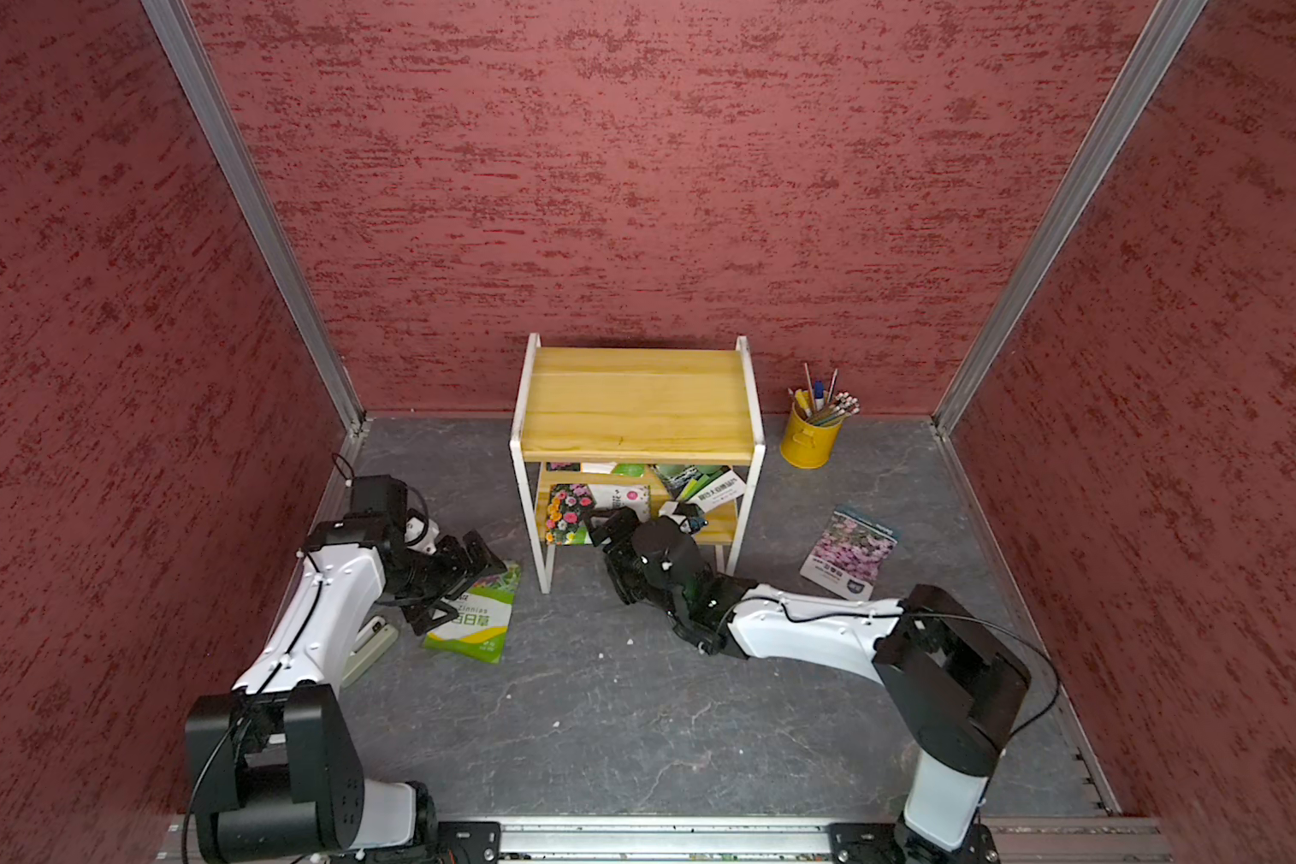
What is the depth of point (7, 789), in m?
0.567
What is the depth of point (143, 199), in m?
0.720
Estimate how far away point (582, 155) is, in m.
0.872
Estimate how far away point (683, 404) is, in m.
0.790
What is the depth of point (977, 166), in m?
0.889
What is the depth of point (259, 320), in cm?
96.2
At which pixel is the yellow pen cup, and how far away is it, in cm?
(811, 437), 108.8 cm
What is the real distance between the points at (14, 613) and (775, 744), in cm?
85.3
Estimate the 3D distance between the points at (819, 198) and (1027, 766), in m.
0.847
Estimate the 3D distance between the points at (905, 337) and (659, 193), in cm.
53.4
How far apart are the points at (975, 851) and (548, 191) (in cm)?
104.4
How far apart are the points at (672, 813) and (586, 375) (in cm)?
57.6
